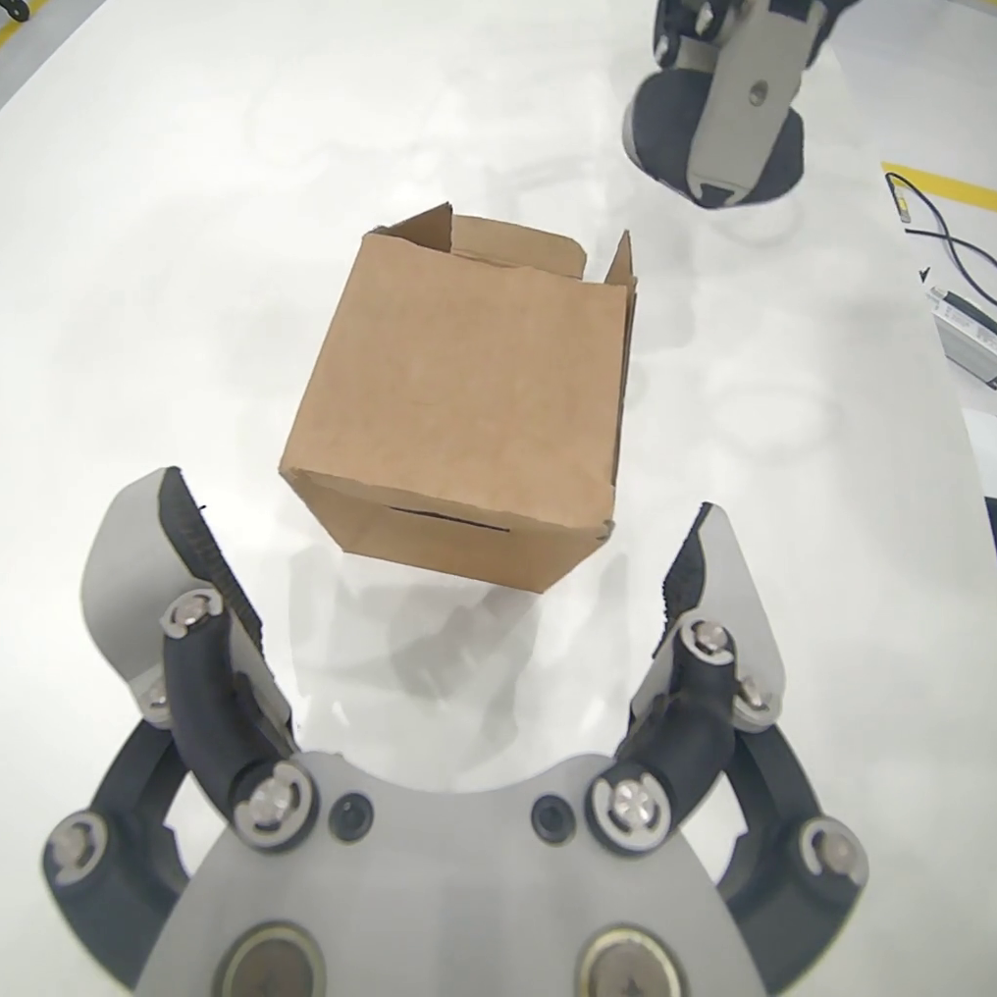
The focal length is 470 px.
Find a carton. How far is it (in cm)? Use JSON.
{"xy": [467, 403], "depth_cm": 11.6}
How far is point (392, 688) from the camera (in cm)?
16.7
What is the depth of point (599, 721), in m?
0.165
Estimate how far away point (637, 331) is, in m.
0.232
